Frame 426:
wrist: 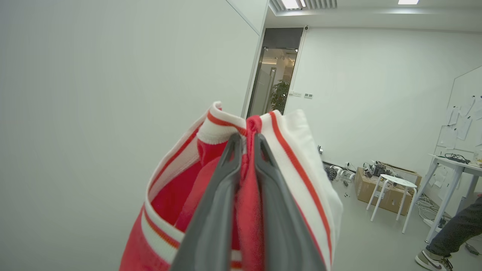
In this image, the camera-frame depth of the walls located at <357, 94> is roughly 3.12 m.
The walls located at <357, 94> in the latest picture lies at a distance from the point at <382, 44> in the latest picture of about 0.92 m.
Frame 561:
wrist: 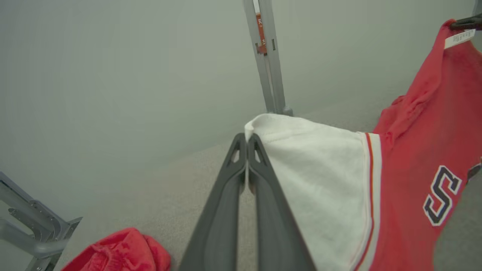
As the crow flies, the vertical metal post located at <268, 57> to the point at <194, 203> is 0.53 m.
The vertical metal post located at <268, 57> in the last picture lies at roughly 0.63 m from the camera.
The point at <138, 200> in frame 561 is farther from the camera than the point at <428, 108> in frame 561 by 0.12 m.
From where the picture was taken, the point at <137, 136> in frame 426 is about 0.56 m away.
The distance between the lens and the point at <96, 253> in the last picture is 0.23 m.
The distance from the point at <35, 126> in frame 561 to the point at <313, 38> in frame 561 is 0.97 m.
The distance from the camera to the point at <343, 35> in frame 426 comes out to 3.27 m.
